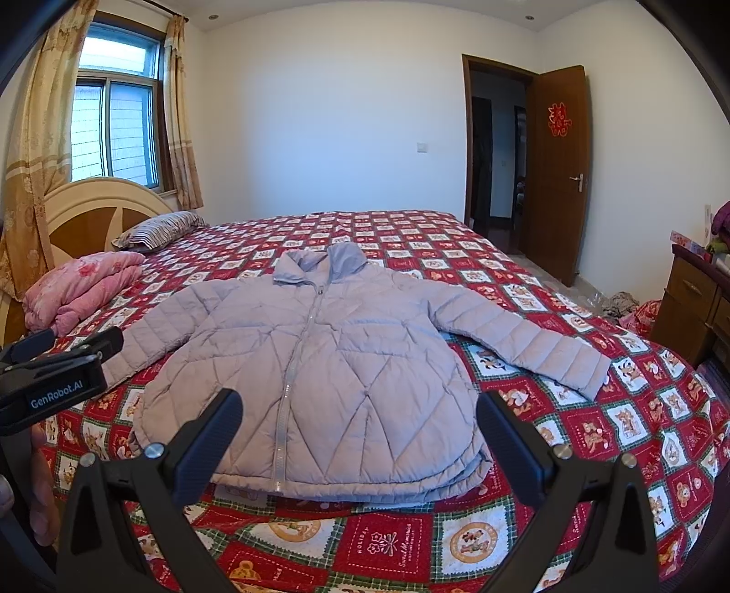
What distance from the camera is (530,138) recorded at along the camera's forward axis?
1.95 metres

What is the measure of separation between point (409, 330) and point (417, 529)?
0.921 feet

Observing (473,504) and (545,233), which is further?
(545,233)

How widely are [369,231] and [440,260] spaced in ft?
1.40

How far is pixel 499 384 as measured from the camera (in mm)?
362

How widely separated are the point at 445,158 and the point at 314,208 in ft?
4.17

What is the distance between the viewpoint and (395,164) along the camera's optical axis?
7.003ft

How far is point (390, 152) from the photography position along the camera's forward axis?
81.79 inches

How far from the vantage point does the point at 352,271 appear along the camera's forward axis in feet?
2.29

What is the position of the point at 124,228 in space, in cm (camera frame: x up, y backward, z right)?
(50.5, -118.2, -139.0)

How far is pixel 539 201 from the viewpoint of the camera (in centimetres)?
210.6

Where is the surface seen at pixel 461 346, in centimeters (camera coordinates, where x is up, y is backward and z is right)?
(-5.8, -44.7, 18.1)

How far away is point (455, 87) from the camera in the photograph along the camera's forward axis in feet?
5.71

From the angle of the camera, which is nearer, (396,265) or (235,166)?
(396,265)

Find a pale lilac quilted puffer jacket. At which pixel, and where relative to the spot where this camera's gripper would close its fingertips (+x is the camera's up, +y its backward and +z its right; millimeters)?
(320, 361), offset (-31, -248, -50)

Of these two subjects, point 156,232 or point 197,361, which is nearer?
point 197,361

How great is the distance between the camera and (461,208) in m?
2.34

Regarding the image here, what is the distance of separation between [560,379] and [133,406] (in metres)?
0.70
